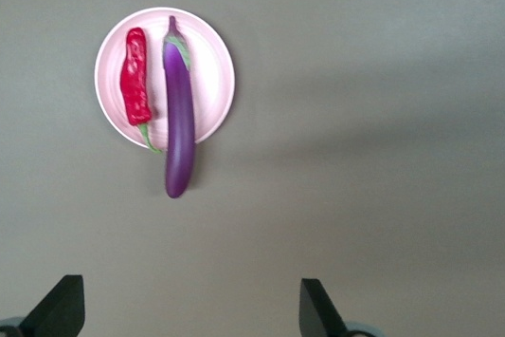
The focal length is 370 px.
The horizontal and vertical correction to target the pepper at [134, 73] is 105 mm to the left and 152 mm up.
The alignment correction needed for the plate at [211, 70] in the gripper's frame is 3 mm to the right and 159 mm up.
Centering the claw on the long slim glossy purple eggplant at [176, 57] means moving it 44 mm to the left and 172 mm up.
